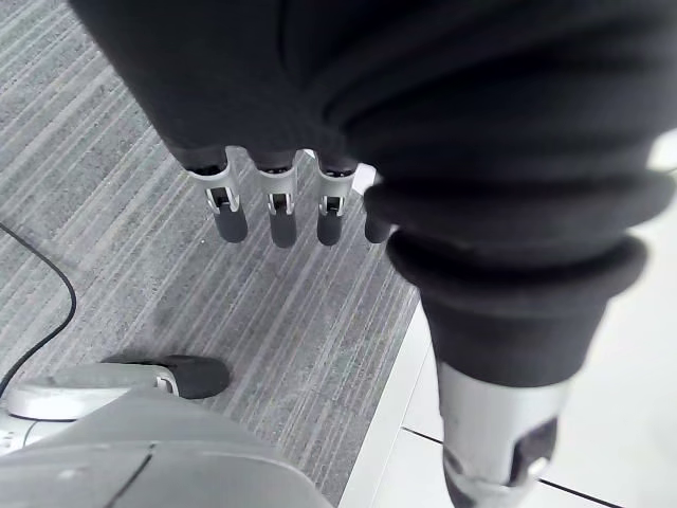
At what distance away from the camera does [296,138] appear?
0.267 feet

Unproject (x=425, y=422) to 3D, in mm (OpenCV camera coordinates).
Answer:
(142, 287, 573)

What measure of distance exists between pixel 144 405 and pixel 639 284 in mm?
537

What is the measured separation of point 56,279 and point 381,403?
591 millimetres

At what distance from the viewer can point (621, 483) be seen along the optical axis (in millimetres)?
307

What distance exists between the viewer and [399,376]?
2.132ft

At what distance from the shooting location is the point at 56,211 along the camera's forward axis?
48.6cm

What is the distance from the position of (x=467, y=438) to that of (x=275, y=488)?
9.8 cm

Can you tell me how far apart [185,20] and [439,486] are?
59.8 cm

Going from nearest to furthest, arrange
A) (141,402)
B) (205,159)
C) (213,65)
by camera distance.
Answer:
(213,65) < (205,159) < (141,402)

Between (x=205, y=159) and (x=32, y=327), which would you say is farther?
(x=32, y=327)

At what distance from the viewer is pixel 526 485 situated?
2.98 inches

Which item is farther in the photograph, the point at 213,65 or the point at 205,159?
the point at 205,159

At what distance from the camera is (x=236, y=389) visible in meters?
0.55

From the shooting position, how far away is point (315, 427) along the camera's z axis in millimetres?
594

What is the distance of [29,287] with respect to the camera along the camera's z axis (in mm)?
463

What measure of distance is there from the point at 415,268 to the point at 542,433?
4.6 cm

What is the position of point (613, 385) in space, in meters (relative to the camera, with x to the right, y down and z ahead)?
(0.301, 0.139, 0.359)

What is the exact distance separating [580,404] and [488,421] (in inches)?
16.43

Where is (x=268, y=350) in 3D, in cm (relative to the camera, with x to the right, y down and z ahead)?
(-14.2, 15.9, 57.7)

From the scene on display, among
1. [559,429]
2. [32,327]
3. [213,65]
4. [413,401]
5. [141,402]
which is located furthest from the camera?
[413,401]

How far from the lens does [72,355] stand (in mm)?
474

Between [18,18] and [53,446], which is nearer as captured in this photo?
[53,446]
